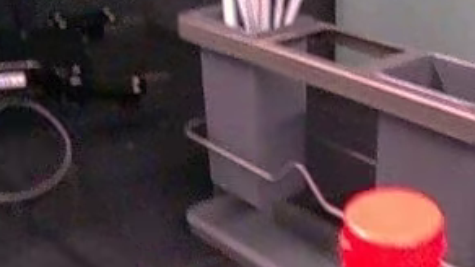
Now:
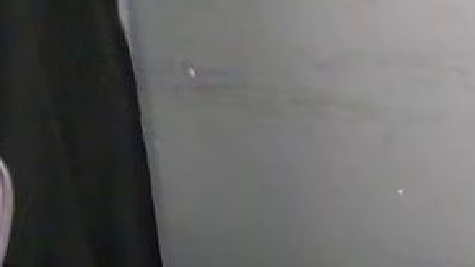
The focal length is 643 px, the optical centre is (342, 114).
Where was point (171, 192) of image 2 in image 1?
[352, 12]
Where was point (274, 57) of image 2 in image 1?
out of view
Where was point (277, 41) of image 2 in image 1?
out of view
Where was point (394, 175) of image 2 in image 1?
out of view
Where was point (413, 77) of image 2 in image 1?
out of view
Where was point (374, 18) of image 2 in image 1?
out of view
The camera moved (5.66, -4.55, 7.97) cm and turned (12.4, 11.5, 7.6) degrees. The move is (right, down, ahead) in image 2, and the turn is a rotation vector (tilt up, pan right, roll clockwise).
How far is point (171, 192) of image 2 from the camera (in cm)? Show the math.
Same point in image 1: (352, 12)
Lens distortion: small
Corrected for the turn = (352, 12) rotated by (-12.4, -11.5, -7.6) degrees = (218, 160)
Shift in x = 218 - 171 = 47 px
Pixels from centre = 218 - 342 = -124 px
Depth = (focal length * move right - pixels from centre * move ahead) / shift = (643 * 5.66 - (-124) * 7.97) / 47 = (3639.38 - (-988.28)) / 47 = 4627.66 / 47 = 98.5 cm
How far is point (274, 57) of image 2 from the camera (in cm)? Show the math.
Same point in image 1: out of view, so can't triangulate
Depth ~ 83.7 cm
